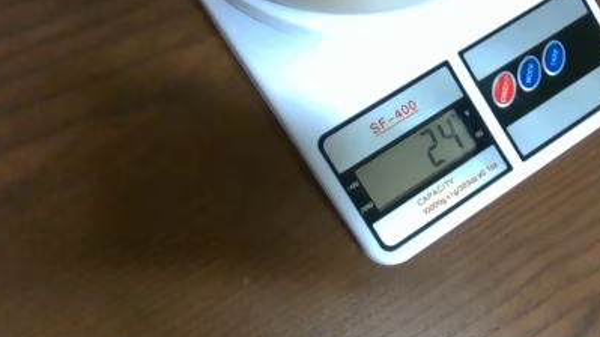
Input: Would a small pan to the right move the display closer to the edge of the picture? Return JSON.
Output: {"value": "no"}
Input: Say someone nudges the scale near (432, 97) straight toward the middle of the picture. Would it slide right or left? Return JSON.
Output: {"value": "left"}
